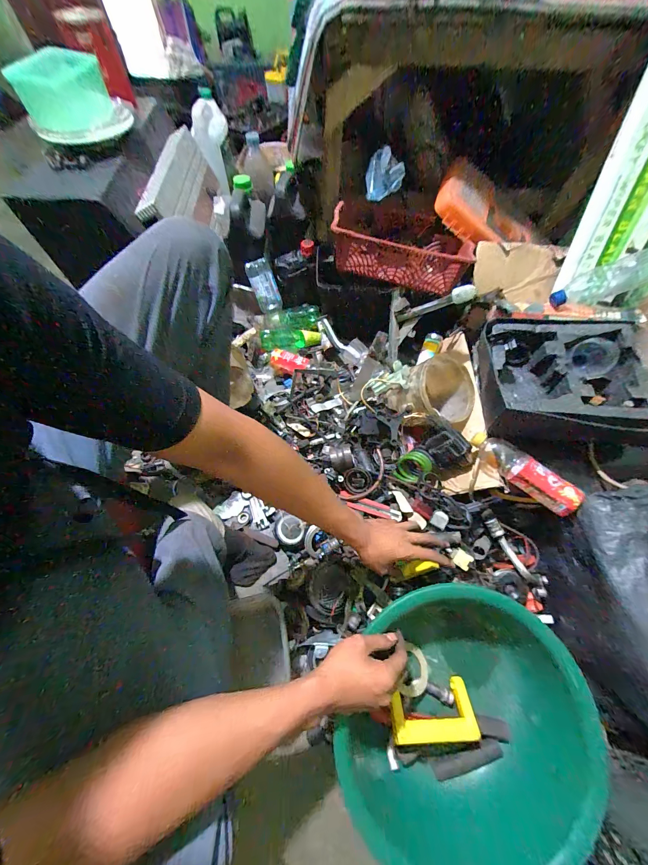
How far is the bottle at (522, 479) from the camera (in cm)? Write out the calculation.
Endpoints: (471, 441), (582, 503)
Physical span ≈ 23.7 cm
Span in pixels = √((582 − 471)² + (503 − 441)²) = 127 px
Focal length ≈ 300 px
Distance from the camera = focal length × physical span / span in pixels = 300 × 23.7 / 127 = 56.0 cm
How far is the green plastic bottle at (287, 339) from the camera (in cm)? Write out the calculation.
Endpoints: (260, 339), (321, 339)
Physical span ≈ 18.1 cm
Span in pixels = 321 − 260 = 61 px
Distance from the camera = focal length × physical span / span in pixels = 300 × 18.1 / 61 = 89.0 cm
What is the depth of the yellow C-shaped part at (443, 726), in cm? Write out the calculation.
Endpoints: (390, 715), (475, 715)
Physical span ≈ 13.9 cm
Span in pixels = 475 − 390 = 85 px
Distance from the camera = focal length × physical span / span in pixels = 300 × 13.9 / 85 = 49.1 cm
